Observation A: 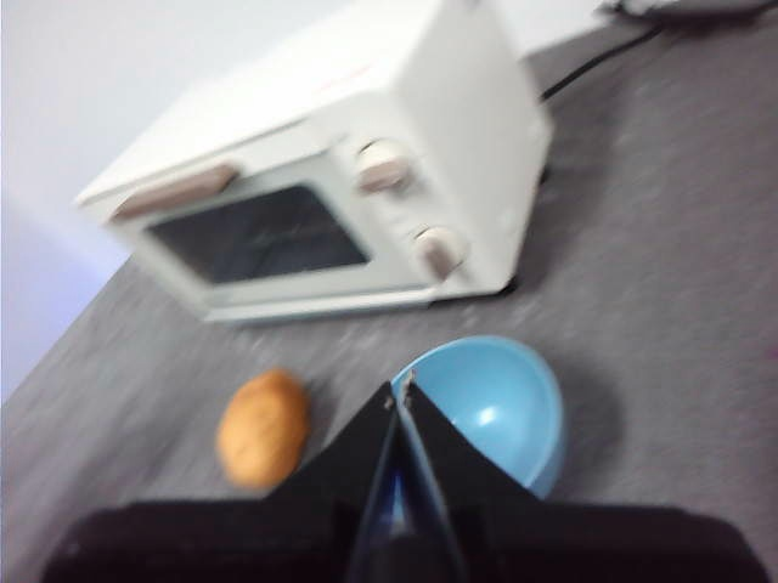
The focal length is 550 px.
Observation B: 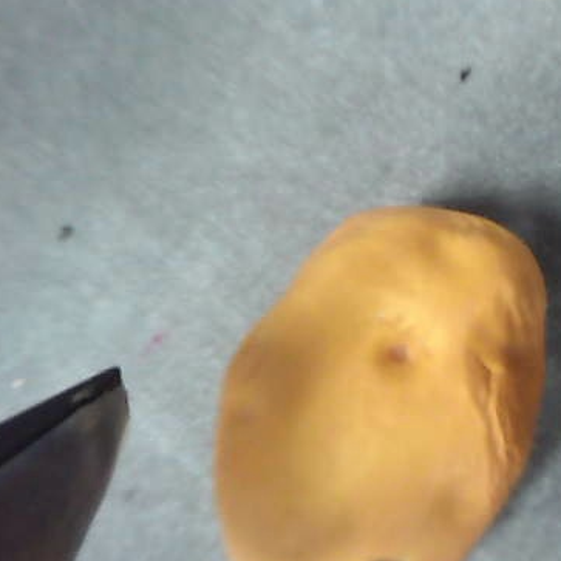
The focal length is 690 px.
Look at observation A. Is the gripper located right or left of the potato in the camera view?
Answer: right
